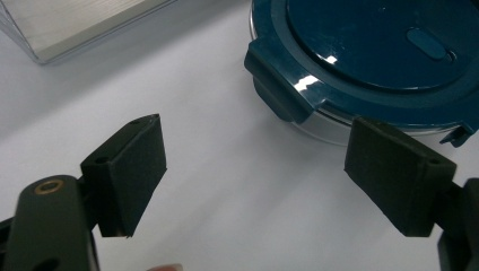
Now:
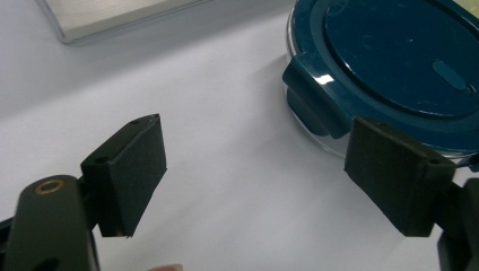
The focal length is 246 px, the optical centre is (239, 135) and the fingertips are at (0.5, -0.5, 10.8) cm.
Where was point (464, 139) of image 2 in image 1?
[446, 112]
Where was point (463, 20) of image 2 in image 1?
out of view
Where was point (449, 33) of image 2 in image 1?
out of view
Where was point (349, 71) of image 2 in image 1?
[312, 53]
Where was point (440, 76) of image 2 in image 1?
[415, 46]
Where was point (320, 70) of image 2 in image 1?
[277, 54]
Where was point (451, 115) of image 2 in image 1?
[429, 87]
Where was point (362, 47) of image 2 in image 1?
[326, 25]
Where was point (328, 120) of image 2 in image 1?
[290, 105]
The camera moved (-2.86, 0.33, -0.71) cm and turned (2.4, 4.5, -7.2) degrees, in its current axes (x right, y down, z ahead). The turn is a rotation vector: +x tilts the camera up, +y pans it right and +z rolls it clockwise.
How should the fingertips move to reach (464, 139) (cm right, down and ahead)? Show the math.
In image 1: (446, 112)
Lens distortion: small
Corrected for the turn = (446, 112) rotated by (-2.4, -4.5, 7.2) degrees = (415, 147)
Parallax in x = 415 - 464 = -49 px
Pixels from centre = 415 - 239 = 176 px
Depth = (focal length * move right - pixels from centre * move ahead) / parallax = (246 * (-2.86) - 176 * (-0.71)) / (-49) = (-703.56 - (-124.96)) / (-49) = -578.6 / (-49) = 11.8 cm
Right of the camera = (x - centre x) * depth / focal length = (464 - 239) * 11.8 / 246 = 10.8 cm
Down from the camera = (y - centre y) * depth / focal length = (139 - 135) * 11.8 / 246 = 0.2 cm
Offset = (right, down, depth) - fingertips = (10.8, 0.2, 11.8) - (0.5, -0.5, 10.8) = (10.3, 0.7, 1.0) cm
Would closing now pinch that exact spot? no
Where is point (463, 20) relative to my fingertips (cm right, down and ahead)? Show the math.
In image 1: out of view, so can't triangulate
Depth ~ 17.1 cm
Right of the camera = (x - centre x) * depth / focal length = (463 - 239) * 17.1 / 246 = 15.6 cm
Down from the camera = (y - centre y) * depth / focal length = (20 - 135) * 17.1 / 246 = -8.0 cm
Offset = (right, down, depth) - fingertips = (15.6, -8.0, 17.1) - (0.5, -0.5, 10.8) = (15.1, -7.5, 6.3) cm
Would closing now pinch that exact spot? no
